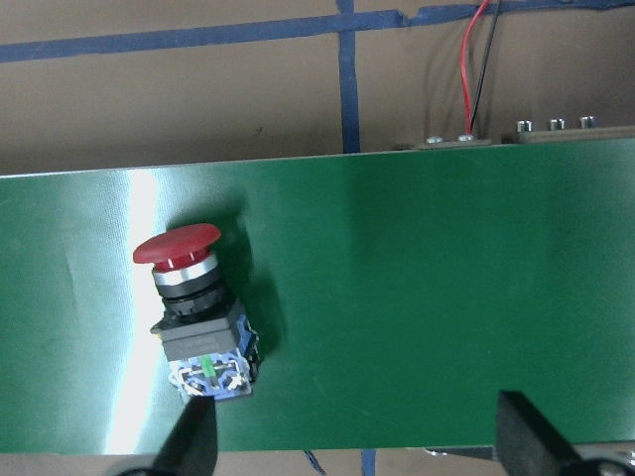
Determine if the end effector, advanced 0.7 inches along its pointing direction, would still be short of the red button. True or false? true
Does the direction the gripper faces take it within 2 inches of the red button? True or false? false
